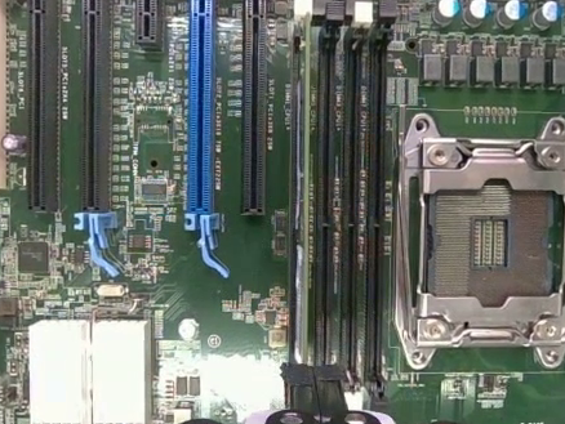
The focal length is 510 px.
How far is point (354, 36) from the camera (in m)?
0.193
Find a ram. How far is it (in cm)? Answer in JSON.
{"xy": [298, 191], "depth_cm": 20.2}
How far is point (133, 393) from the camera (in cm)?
19.5
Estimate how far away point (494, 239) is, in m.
0.204
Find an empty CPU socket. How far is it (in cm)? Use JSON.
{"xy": [489, 236], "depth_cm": 20.4}
